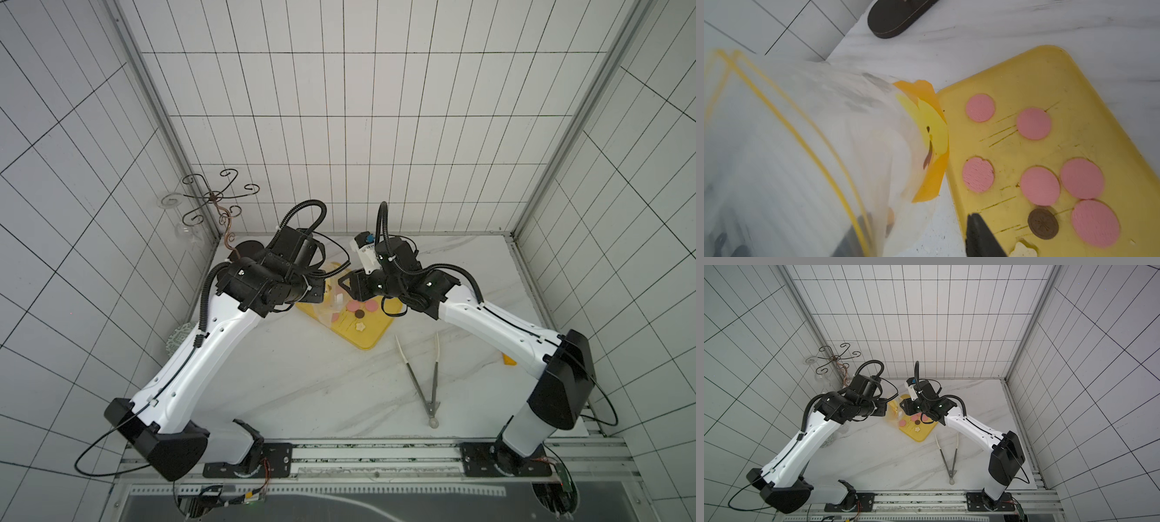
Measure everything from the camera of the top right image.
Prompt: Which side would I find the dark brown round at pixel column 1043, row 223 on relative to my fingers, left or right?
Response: Hmm, right.

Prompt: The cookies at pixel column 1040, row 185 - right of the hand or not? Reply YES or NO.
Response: YES.

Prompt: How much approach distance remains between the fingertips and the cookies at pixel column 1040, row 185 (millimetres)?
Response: 151 mm or so.

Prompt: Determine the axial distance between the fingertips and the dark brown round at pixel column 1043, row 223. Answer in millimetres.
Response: That'd be 119 mm.

